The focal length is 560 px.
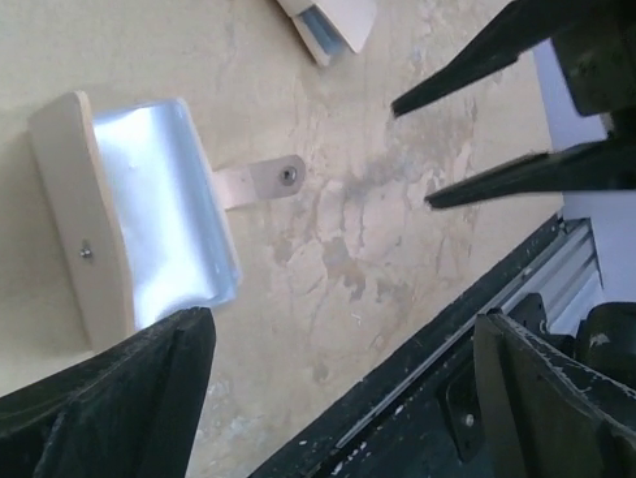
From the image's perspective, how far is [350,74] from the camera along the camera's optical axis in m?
0.397

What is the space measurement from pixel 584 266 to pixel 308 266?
0.471 meters

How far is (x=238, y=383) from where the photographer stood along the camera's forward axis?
31.3cm

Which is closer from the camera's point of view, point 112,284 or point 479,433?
point 112,284

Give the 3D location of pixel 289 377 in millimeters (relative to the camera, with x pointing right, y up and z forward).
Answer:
(-16, -82, 338)

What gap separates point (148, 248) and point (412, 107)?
0.128 m

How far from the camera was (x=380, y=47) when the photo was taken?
42.4 centimetres

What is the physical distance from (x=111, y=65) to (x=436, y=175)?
27.6 cm

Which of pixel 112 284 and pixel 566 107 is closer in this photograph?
pixel 112 284

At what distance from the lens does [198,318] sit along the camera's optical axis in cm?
13.9

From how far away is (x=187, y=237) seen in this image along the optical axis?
0.263 metres

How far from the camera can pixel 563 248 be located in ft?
2.104

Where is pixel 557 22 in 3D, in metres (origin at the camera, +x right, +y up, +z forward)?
(0.082, 0.074, 0.183)

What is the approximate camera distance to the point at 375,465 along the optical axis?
381 millimetres

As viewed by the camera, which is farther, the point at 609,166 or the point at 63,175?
the point at 63,175

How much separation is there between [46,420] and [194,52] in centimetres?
26.1

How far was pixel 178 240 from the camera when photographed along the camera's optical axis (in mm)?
260
